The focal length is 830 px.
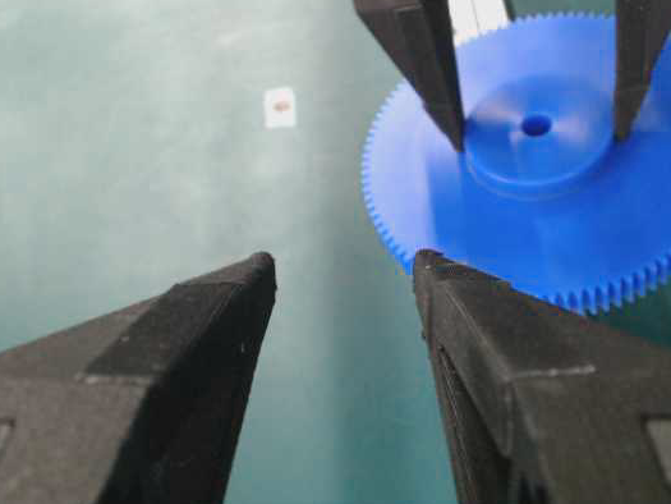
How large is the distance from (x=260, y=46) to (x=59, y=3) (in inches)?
6.22

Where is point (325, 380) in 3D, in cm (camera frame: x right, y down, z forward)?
(-0.5, 6.0, 38.9)

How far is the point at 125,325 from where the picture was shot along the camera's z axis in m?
0.105

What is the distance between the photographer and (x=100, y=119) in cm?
50.4

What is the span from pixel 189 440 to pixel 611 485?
0.207 ft

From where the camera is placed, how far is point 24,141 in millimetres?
504

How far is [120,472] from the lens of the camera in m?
0.081

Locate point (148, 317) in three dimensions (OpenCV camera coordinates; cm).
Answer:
(-2.4, 0.9, 10.9)

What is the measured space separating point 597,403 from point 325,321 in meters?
0.326

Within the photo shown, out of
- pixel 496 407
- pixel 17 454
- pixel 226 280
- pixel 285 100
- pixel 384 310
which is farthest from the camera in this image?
pixel 285 100

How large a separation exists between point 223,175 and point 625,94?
26.3 cm

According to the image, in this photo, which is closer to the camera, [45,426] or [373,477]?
[45,426]

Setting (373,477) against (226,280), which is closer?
(226,280)

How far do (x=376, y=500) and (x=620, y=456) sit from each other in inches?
11.47

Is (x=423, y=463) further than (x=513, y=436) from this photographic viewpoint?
Yes

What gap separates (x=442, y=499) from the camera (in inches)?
13.82

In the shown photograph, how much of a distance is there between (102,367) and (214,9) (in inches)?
19.13

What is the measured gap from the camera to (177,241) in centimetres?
44.6

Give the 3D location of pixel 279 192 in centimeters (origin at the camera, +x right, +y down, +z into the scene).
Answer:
(-3.1, -3.2, 45.3)

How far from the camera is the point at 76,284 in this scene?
1.449ft

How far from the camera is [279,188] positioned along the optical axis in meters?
0.454

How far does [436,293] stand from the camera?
0.138 metres

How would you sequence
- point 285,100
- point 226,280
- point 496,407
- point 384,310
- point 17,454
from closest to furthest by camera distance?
point 17,454 < point 496,407 < point 226,280 < point 384,310 < point 285,100
